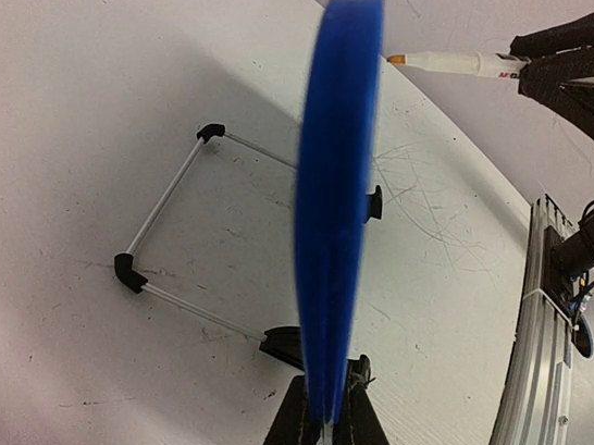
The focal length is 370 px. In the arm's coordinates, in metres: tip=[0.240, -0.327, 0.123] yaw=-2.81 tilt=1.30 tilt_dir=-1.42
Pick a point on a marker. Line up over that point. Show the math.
Marker: pixel (496, 64)
Spot straight below the gripper: (212, 433)
Gap right in the image: about 0.027 m
Gap up in the image: about 0.094 m
Image right, in the arm's axes = (cos(yaw), sin(yaw)) = (cos(-2.81), sin(-2.81)) = (-0.946, -0.326)
Image up, in the arm's axes = (-sin(yaw), cos(yaw)) = (0.326, -0.946)
Move = gap right * image right + gap up * image up = 0.027 * (-0.946, -0.326) + 0.094 * (0.326, -0.946) = (0.005, -0.098) m
Goal = tip + move = (0.240, -0.327) + (0.005, -0.098) = (0.245, -0.425) m
Length of the move = sqrt(0.005^2 + (-0.098)^2) = 0.098 m
Lined up before the move (within 0.02 m)? 0.098 >= 0.02, so no
